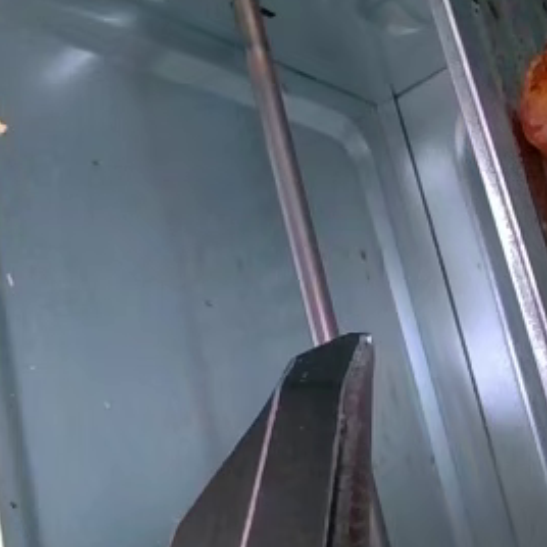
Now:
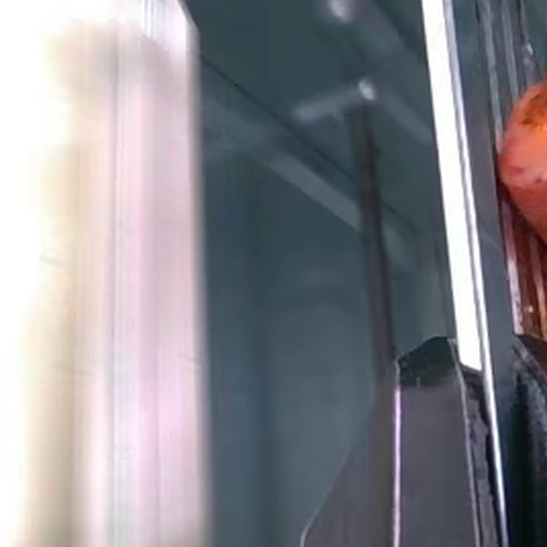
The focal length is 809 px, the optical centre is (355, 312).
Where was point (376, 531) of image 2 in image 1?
on the gripper
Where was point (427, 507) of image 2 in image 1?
on the gripper
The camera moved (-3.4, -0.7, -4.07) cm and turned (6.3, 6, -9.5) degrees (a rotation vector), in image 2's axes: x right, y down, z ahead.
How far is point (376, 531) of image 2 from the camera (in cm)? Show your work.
In image 1: it moves with the camera, so can't triangulate
Depth by eye ≈ 6.5 cm
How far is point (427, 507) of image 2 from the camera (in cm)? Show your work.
In image 1: it moves with the camera, so can't triangulate
Depth by eye ≈ 6.6 cm
